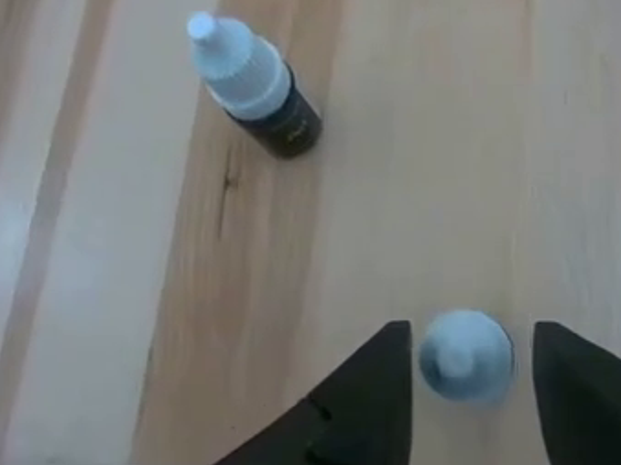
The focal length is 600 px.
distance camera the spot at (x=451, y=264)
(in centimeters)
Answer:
14.3
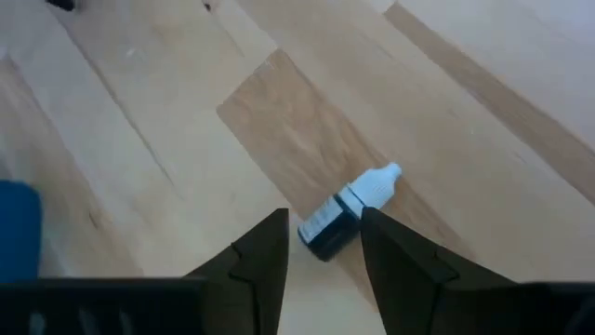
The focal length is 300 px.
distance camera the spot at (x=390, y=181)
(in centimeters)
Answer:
12.5
